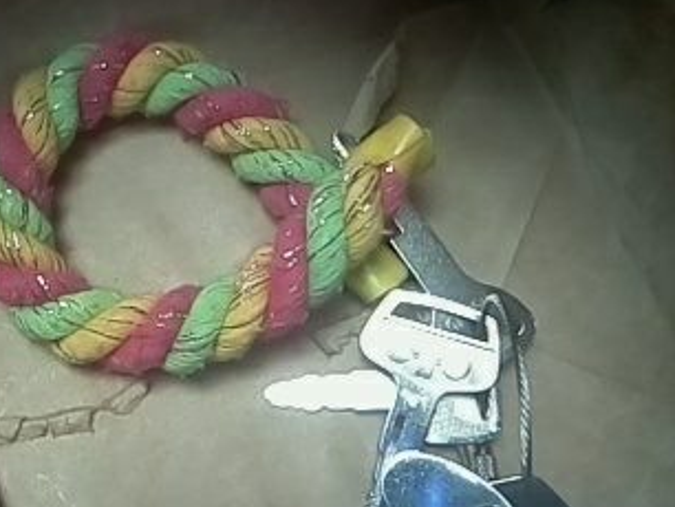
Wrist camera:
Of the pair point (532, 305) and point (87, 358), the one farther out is point (532, 305).
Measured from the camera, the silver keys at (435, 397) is 16 cm away.
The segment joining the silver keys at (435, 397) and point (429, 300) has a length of 2 cm.
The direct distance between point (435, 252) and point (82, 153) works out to 9 cm.
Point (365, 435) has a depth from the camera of 16 cm.
